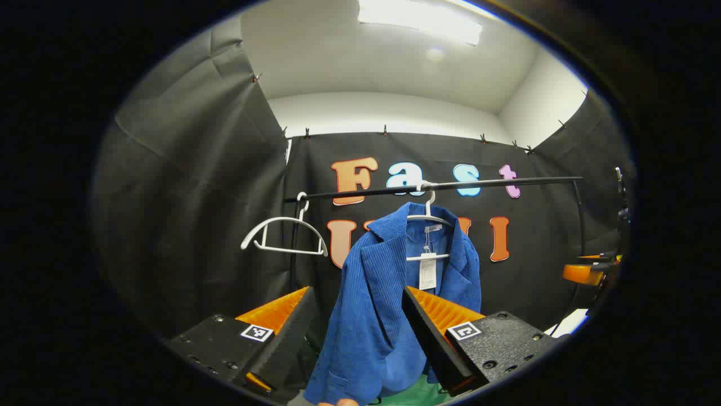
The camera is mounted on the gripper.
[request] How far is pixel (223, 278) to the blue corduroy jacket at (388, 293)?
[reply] 23.2 in
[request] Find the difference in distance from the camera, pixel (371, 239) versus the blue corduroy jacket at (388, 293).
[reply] 1.8 in
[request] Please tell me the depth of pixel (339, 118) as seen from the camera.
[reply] 84.1 in
